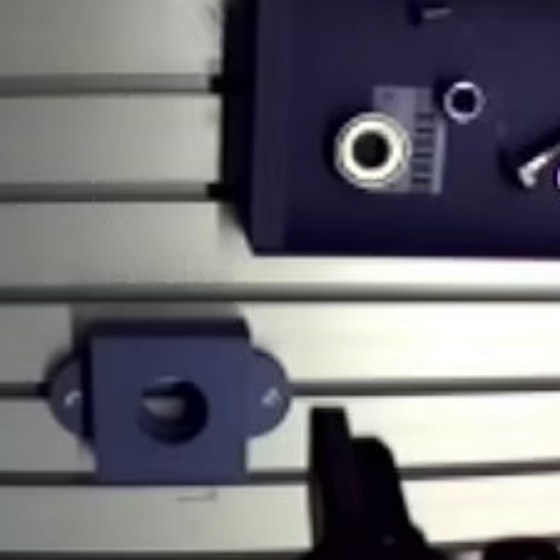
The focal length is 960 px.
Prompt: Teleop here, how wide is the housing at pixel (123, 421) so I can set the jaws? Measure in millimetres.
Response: 81 mm

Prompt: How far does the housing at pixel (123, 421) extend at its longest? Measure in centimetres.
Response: close to 12.1 cm

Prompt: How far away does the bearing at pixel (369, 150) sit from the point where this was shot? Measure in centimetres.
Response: Looks like 43.5 cm.

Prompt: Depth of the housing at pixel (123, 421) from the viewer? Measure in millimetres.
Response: Estimated at 451 mm.

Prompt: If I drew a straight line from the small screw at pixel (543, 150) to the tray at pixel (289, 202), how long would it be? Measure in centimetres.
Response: roughly 12.5 cm

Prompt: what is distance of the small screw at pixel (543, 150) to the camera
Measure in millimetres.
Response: 437 mm.

